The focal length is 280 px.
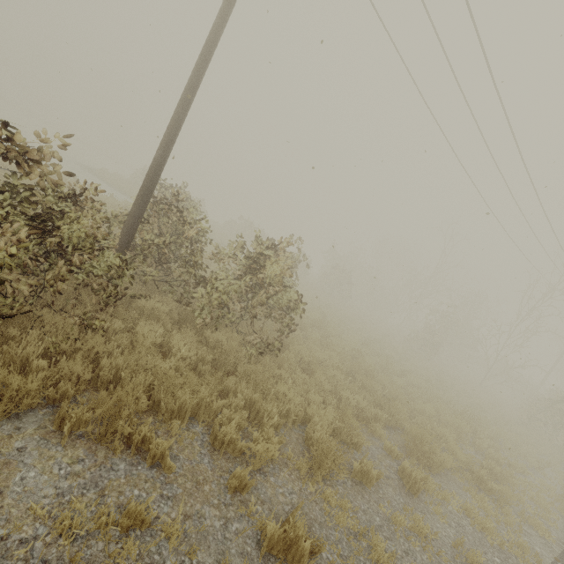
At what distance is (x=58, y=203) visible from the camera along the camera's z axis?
151 inches

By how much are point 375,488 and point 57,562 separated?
448 centimetres

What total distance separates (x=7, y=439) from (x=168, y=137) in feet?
18.9

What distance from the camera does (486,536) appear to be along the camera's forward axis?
5211 millimetres

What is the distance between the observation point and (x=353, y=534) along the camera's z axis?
3.71 m

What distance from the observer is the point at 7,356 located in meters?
3.26

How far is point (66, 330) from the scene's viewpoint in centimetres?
399

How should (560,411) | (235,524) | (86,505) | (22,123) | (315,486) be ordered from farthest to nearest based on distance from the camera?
(22,123), (560,411), (315,486), (235,524), (86,505)

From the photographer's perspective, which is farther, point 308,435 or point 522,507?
point 522,507

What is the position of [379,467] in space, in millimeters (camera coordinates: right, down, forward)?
(1883, 3587, 5453)

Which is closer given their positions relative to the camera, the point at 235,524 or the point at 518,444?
the point at 235,524

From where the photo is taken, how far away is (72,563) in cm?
213

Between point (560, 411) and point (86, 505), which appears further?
point (560, 411)

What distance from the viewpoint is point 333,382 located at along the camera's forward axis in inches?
302

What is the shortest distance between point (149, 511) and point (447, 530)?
4994 millimetres

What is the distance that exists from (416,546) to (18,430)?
5.26 m

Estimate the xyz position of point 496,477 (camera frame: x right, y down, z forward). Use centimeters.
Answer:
(583, 530, 766)

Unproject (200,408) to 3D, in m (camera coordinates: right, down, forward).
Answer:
(-1.22, 1.89, 4.22)

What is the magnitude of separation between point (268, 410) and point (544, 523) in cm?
794

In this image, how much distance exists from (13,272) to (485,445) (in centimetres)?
1291

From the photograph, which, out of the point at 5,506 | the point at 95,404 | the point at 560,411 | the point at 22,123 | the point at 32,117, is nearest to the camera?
the point at 5,506

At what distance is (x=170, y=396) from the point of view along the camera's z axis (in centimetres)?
405
